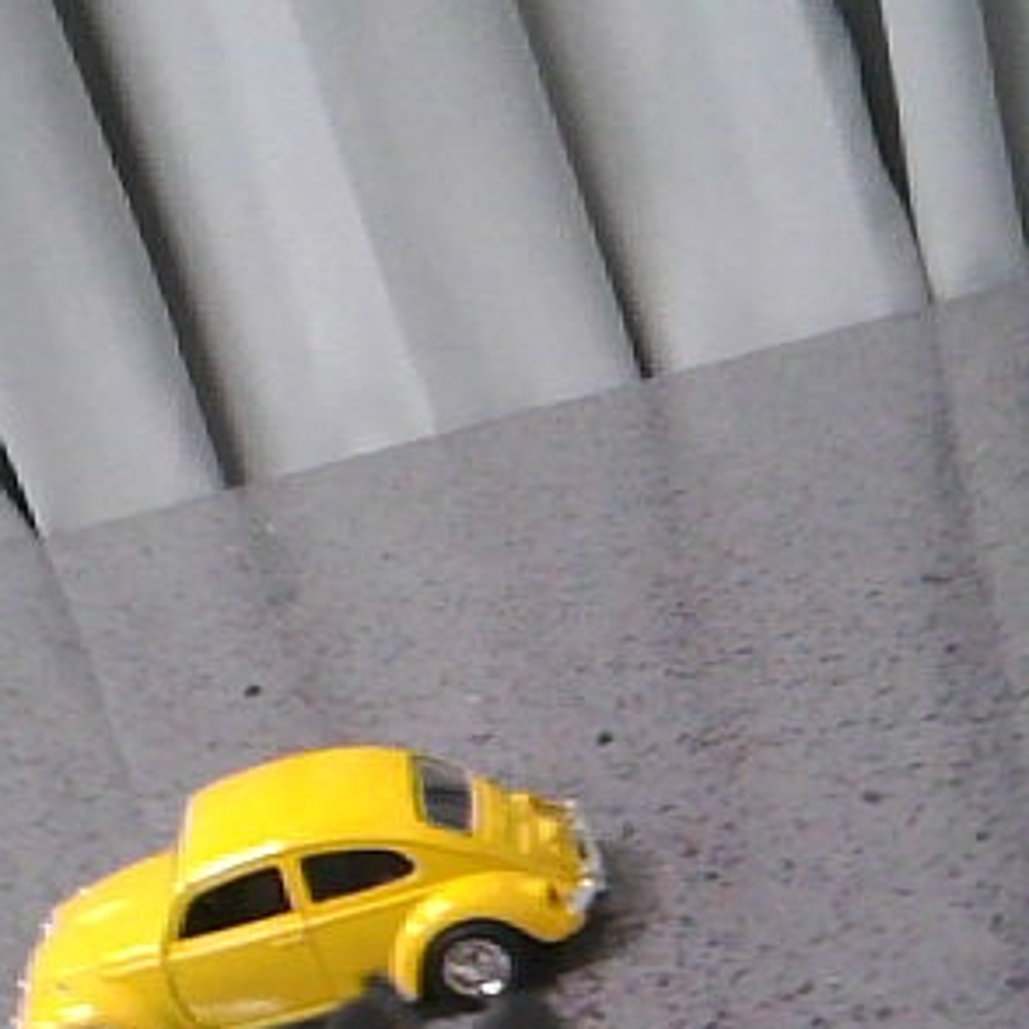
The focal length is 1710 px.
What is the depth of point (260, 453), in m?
0.66
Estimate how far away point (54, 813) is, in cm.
42.2
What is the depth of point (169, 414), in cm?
64.2
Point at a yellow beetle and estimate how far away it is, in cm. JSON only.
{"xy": [320, 876], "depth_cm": 29.3}
